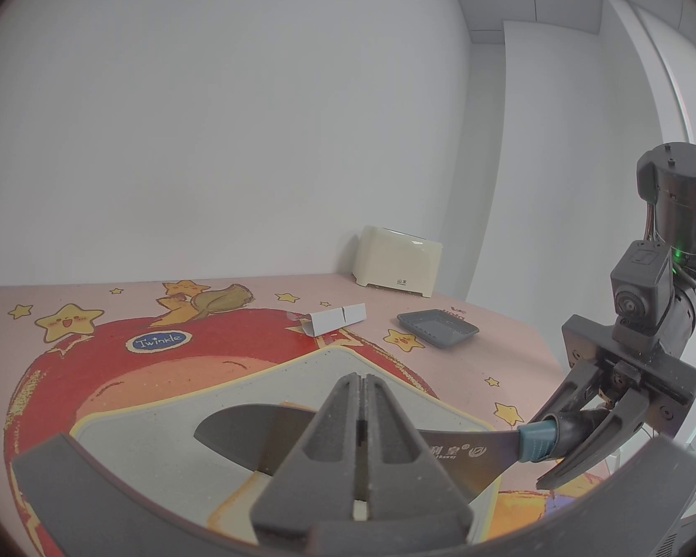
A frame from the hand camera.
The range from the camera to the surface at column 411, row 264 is 53.7 centimetres.
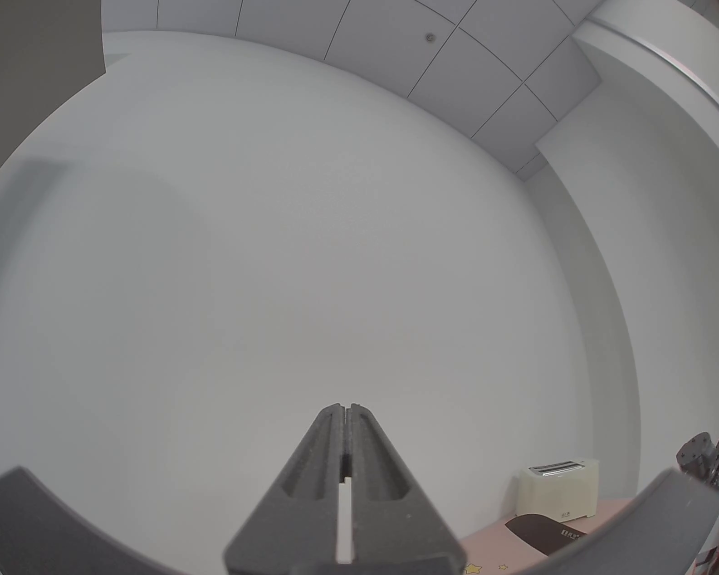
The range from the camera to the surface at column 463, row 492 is 44.0 centimetres.
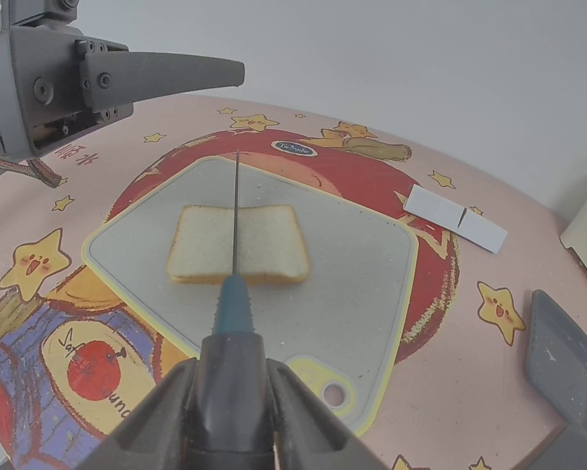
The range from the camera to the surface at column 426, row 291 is 18.2 centimetres.
